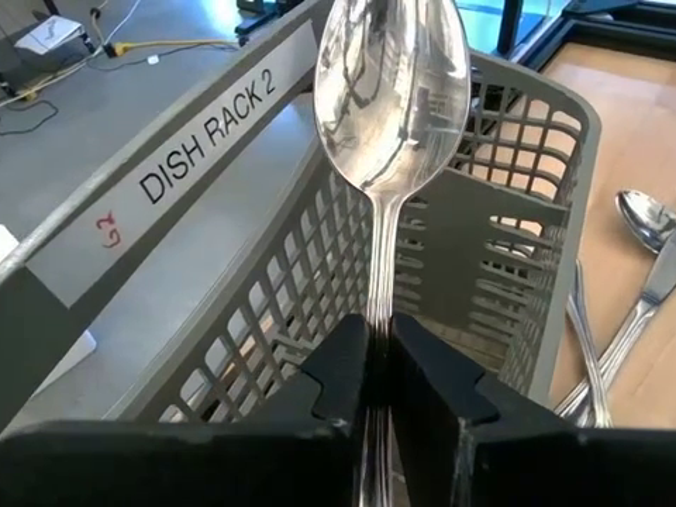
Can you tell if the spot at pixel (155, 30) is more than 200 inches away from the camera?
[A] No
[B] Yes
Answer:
A
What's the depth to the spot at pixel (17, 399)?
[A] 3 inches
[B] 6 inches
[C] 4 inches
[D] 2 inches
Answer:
A
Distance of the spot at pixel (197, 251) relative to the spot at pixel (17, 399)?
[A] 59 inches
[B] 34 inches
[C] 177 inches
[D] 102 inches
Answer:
A
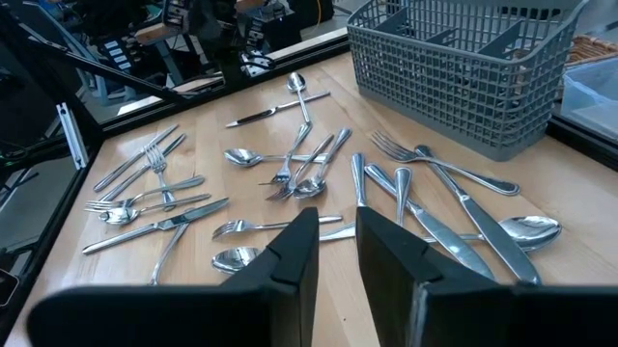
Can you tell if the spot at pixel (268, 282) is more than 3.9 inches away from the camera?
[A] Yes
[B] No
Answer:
B
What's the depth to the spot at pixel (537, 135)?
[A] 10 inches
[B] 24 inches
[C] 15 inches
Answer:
C
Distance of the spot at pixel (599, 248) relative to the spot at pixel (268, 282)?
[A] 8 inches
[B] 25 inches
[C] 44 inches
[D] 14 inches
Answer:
D
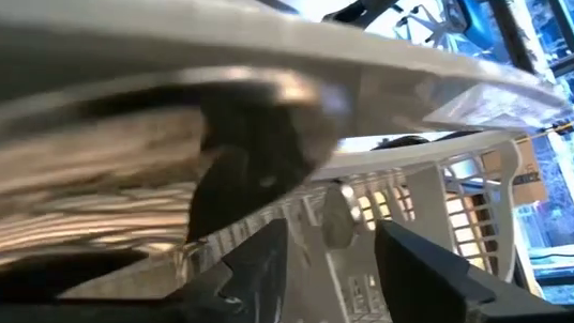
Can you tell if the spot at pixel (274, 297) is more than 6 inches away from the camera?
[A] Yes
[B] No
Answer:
B
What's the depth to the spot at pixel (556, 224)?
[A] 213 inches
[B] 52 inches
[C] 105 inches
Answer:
C
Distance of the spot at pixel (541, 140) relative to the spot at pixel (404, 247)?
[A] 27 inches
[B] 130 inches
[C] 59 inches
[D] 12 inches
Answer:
B
